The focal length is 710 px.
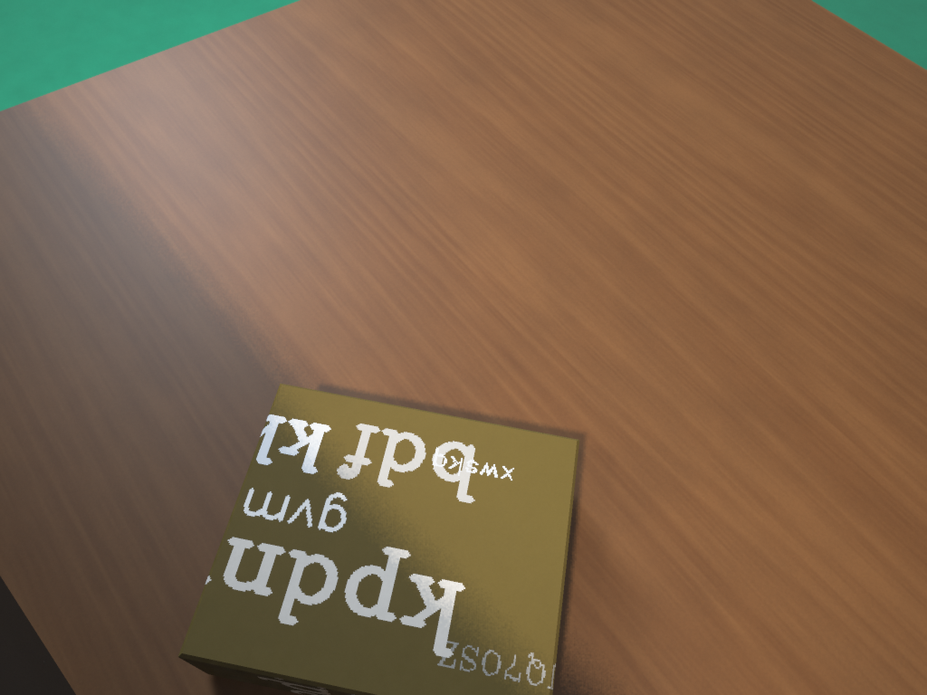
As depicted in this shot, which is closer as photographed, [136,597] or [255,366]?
[136,597]

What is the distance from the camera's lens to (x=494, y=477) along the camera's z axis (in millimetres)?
181

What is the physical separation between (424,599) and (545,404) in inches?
3.17

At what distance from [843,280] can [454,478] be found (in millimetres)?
170

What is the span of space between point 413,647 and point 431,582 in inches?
0.58

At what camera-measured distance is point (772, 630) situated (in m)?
0.191

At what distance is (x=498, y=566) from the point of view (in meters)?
0.169

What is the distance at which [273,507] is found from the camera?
0.174m

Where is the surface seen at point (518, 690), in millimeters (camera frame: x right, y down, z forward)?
(12, 75, 154)

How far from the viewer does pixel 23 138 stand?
0.275 metres

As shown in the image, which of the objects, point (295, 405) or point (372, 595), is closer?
point (372, 595)

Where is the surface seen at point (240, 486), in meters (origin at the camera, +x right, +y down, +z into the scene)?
(-0.064, 0.040, 0.205)

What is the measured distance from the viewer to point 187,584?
0.190 meters

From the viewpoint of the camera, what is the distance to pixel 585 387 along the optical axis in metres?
0.228

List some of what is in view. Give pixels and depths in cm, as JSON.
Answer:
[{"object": "box", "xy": [390, 555], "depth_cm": 16.9}]

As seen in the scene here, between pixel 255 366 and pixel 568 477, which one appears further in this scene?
pixel 255 366

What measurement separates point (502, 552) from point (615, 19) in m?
0.270

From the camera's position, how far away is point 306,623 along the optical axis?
0.524 ft
